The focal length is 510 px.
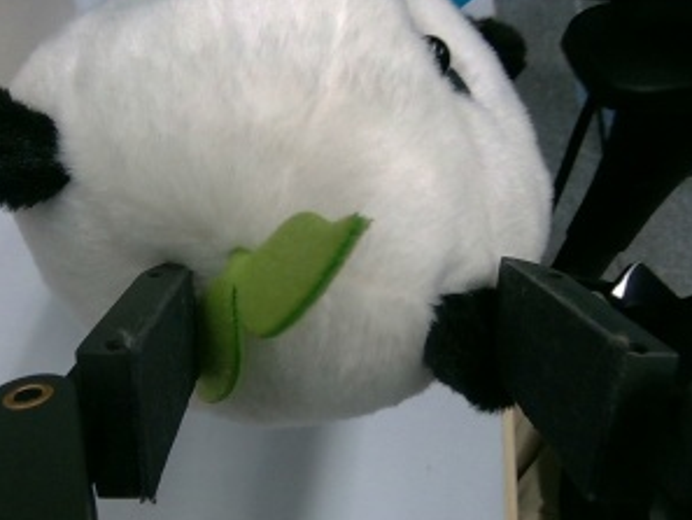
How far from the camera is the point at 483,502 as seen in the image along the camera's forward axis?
8.70 inches

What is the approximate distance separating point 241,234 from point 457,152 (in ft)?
0.127

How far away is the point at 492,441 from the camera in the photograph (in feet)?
0.768

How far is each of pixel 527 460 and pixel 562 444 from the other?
31.3 cm

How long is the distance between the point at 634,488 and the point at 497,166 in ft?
0.181

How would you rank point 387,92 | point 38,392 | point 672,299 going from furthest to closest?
point 672,299 → point 387,92 → point 38,392

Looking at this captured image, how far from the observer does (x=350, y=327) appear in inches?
3.28

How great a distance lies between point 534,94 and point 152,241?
1.523 m

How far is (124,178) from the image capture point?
0.081 metres

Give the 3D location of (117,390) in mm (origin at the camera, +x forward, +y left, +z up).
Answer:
(62, 29, -17)

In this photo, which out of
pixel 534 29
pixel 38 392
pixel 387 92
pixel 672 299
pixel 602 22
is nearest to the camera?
pixel 38 392

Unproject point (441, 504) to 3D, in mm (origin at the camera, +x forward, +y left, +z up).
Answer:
(218, -40, -104)

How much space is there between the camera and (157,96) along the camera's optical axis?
0.077m

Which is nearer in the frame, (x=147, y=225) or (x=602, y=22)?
(x=147, y=225)

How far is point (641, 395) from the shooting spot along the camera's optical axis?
6.7 cm

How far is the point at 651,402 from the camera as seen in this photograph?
0.067m

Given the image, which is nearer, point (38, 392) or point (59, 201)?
point (38, 392)

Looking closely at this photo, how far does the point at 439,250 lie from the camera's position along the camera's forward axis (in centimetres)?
8.4

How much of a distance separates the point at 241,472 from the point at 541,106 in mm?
1425

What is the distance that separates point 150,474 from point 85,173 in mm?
50

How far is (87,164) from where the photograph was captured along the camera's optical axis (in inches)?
3.22

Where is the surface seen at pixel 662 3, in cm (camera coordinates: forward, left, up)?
(37.3, -22.1, 18.0)

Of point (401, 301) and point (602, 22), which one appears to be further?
point (602, 22)
